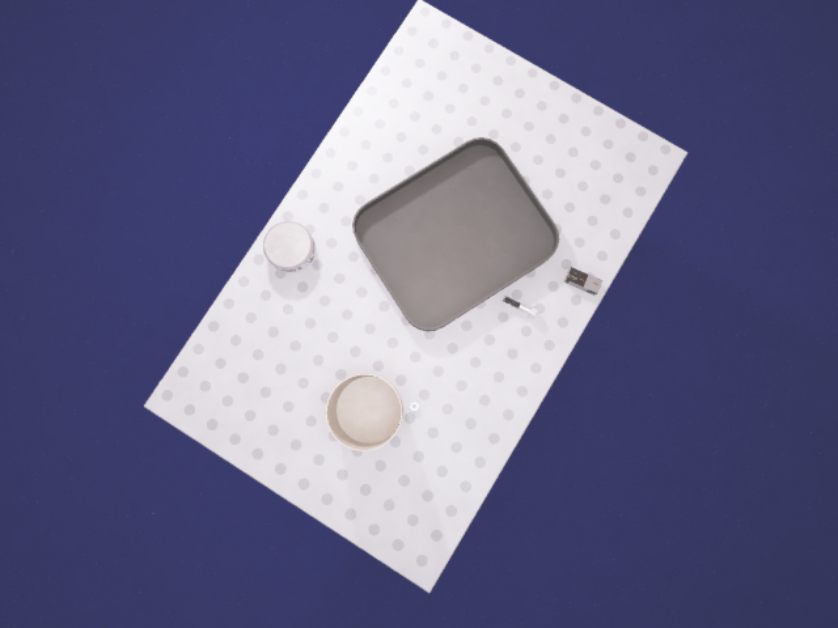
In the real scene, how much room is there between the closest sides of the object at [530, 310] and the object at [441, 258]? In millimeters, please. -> 11
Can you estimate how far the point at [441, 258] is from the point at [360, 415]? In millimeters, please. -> 302
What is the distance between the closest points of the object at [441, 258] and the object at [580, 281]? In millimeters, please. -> 37
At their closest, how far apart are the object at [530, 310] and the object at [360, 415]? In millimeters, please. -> 234
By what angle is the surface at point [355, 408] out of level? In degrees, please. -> 0
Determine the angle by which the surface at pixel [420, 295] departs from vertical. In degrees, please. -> 90
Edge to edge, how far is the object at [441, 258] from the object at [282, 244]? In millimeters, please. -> 69
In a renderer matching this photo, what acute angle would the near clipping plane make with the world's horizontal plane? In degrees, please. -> 7
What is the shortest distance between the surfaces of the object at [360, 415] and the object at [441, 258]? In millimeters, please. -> 102
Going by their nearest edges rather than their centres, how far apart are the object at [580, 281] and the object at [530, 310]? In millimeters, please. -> 67
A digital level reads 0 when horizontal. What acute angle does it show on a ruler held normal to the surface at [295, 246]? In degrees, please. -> 90
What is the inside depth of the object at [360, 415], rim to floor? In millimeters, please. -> 97
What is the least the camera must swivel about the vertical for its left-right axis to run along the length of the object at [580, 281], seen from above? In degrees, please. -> 24
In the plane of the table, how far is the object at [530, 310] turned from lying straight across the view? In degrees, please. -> 26
